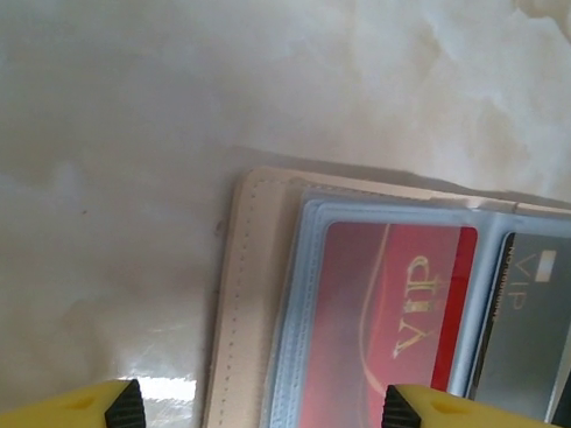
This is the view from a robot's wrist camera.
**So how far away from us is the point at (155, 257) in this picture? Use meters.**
0.100 m.

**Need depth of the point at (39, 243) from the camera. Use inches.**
3.4 in.

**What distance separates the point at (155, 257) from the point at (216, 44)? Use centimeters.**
4.8 cm.

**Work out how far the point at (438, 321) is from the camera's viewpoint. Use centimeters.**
13.7 cm.

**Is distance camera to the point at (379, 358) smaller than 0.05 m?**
Nope.

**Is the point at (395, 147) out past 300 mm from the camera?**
Nope.

